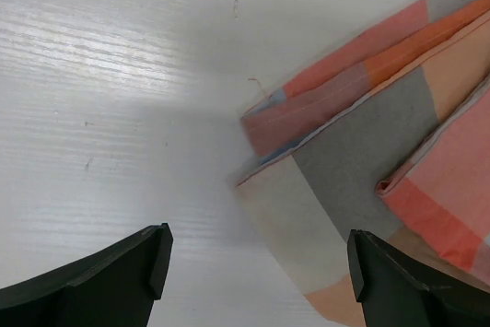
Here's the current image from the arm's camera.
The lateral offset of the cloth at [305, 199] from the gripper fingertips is twenty-nine millimetres to the right.
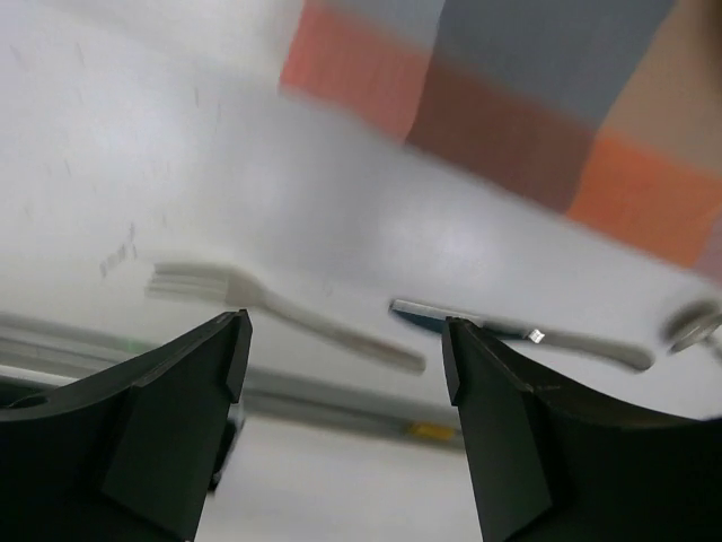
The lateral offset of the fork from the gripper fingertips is seventy-seven millimetres to the left.
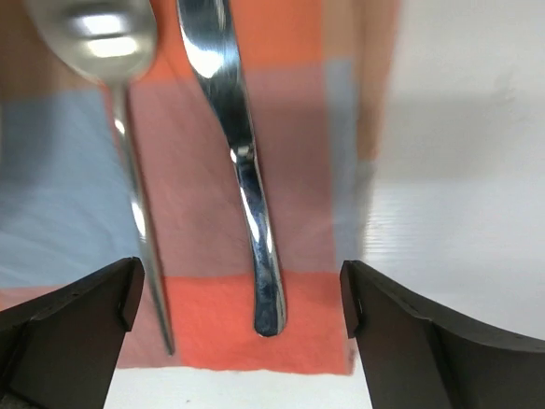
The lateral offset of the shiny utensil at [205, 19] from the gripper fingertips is fourteen millimetres to the left.
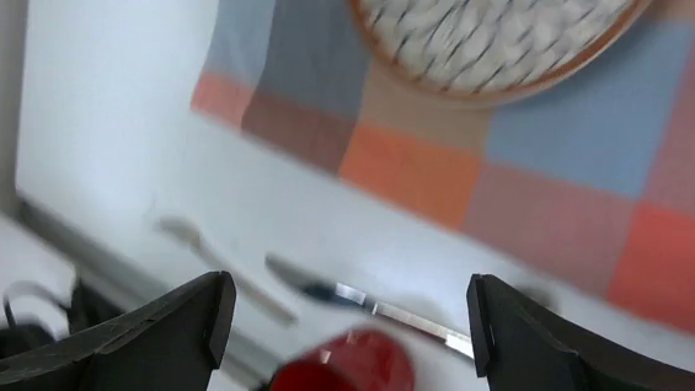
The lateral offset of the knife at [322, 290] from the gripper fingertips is thirty-four millimetres to the left.
